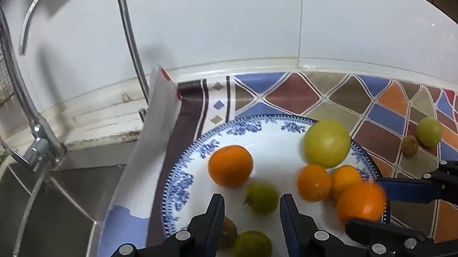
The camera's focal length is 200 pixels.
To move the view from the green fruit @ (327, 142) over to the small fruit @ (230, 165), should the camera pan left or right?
left
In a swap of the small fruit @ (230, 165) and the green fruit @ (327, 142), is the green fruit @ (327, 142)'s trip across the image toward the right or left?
left
